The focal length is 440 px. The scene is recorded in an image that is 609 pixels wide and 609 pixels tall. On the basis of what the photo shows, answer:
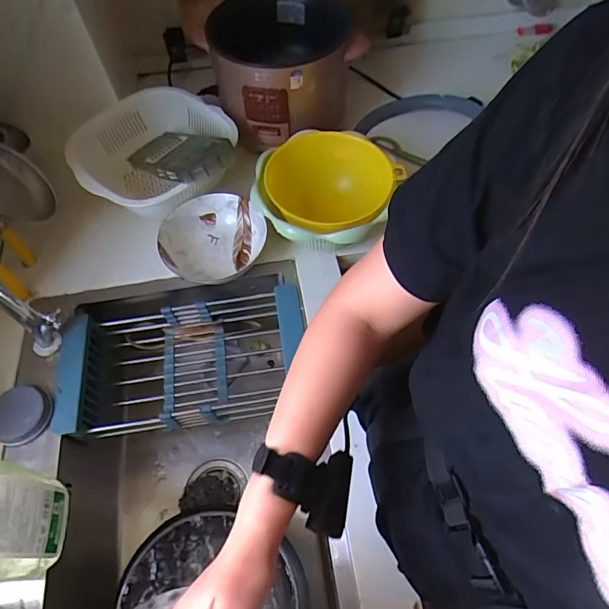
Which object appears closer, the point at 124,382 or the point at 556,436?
the point at 556,436

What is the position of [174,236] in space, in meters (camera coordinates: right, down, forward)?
(-0.219, -0.113, 0.739)

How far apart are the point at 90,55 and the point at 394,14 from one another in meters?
0.718

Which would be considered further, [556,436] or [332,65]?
[332,65]

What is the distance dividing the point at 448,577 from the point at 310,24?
99.1 cm

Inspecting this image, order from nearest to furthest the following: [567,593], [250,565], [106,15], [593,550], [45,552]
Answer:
[593,550]
[567,593]
[250,565]
[45,552]
[106,15]

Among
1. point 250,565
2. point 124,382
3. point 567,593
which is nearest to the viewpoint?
point 567,593

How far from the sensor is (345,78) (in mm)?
835

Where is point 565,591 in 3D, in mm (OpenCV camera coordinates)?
(156, 171, 263)

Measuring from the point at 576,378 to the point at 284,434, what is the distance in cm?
22.6

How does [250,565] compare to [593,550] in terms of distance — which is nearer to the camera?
[593,550]

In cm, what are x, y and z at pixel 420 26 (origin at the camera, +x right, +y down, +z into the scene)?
(28.5, -68.5, 108.4)

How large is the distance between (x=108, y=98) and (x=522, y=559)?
2.869 feet

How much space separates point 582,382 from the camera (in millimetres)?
219

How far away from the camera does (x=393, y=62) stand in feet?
3.608

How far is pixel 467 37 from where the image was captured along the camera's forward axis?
3.700 ft

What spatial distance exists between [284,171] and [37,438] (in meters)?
0.566

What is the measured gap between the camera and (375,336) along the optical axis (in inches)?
15.43

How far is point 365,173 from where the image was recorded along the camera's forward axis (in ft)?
2.661

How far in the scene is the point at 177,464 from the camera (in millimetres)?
785

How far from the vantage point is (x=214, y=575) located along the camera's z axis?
0.338 meters

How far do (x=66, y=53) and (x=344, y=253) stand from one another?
20.72 inches
